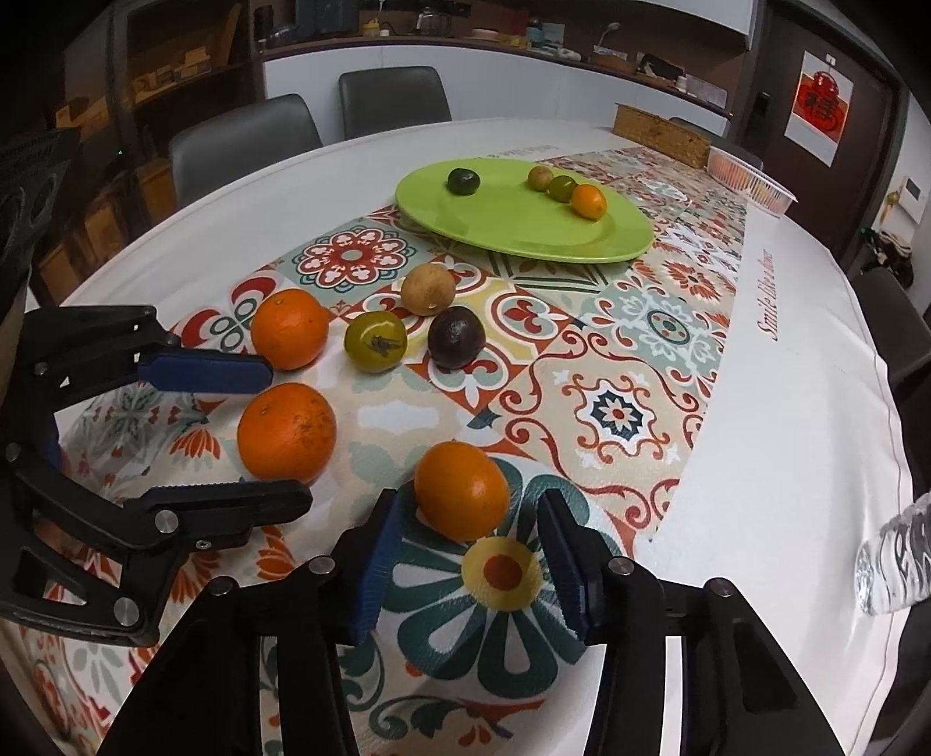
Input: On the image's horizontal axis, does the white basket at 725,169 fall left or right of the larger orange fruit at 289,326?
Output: Right
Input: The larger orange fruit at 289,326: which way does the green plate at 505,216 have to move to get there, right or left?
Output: Left
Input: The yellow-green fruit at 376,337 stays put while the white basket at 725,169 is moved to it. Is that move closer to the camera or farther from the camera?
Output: Closer
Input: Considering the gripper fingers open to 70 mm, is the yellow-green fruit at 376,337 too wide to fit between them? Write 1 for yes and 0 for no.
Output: 0
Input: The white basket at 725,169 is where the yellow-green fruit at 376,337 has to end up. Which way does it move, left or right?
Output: Right
